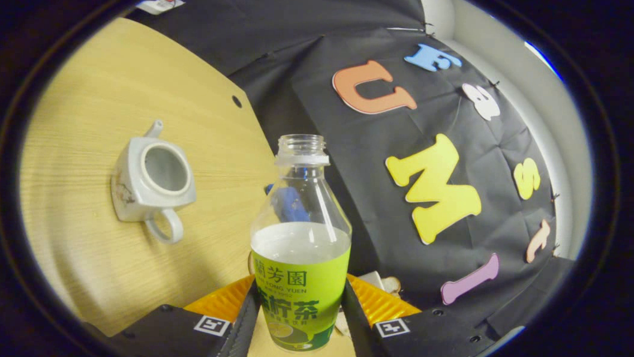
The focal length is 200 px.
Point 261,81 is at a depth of 0.788 metres.
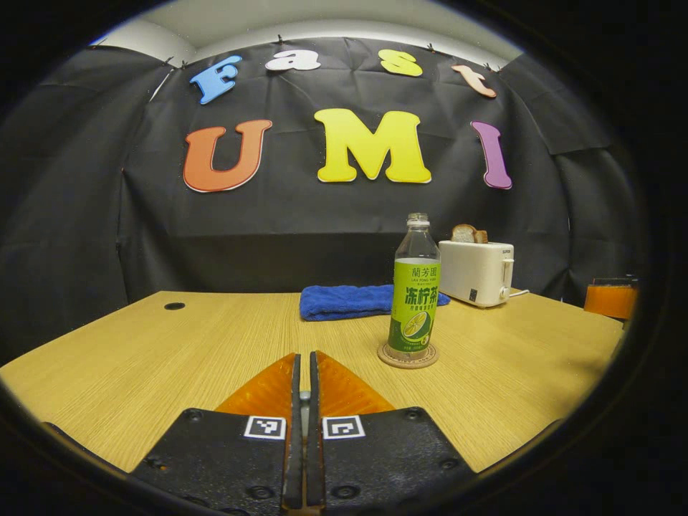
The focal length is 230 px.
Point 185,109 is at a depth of 0.548 metres.
